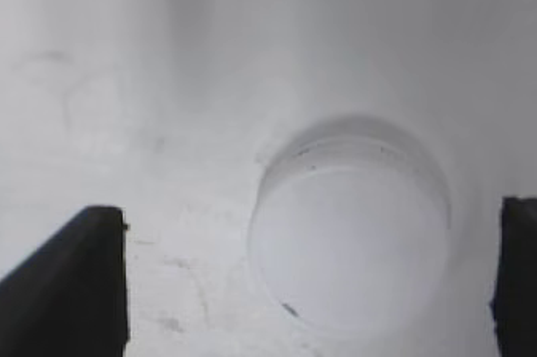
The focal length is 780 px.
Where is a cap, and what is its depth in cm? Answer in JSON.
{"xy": [349, 220], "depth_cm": 15.6}
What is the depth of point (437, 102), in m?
0.148
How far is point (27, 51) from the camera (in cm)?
15.2
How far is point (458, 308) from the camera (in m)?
0.162
